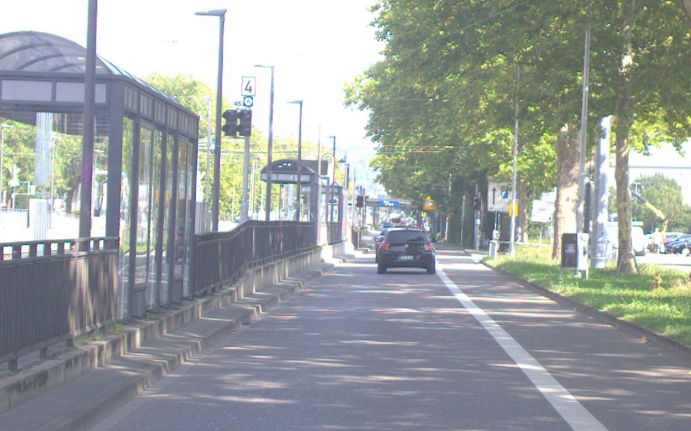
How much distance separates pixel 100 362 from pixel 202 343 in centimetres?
607

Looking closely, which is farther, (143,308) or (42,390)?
(143,308)

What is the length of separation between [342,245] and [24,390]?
61.6 m

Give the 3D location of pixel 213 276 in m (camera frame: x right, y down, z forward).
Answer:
(-1.87, 0.86, 30.46)

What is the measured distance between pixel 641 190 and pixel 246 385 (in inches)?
1637

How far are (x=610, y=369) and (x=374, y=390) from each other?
384 centimetres

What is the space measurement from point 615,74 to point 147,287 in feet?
113

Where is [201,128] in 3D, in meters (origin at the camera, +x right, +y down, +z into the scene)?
(-1.87, -1.12, 27.79)

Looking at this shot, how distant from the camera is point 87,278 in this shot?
1854 cm

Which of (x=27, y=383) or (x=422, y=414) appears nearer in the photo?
(x=27, y=383)

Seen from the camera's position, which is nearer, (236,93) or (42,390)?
(42,390)

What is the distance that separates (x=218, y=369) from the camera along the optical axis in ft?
71.9

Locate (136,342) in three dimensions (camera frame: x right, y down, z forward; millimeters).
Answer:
(-2049, 1238, 20987)

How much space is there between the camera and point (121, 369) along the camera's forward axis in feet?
64.3

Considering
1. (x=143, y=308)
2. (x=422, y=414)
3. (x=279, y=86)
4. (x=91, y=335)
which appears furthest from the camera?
(x=279, y=86)

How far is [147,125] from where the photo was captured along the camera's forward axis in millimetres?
22856

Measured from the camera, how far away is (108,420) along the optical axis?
15401 mm

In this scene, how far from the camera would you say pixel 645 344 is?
27552 millimetres

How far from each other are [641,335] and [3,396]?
16.3 metres

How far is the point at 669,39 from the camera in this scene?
5720 centimetres

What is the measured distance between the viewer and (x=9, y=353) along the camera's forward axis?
1495 cm

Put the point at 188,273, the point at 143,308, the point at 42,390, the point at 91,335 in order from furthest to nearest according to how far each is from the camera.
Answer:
1. the point at 188,273
2. the point at 143,308
3. the point at 91,335
4. the point at 42,390

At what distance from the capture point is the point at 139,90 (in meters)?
21.8
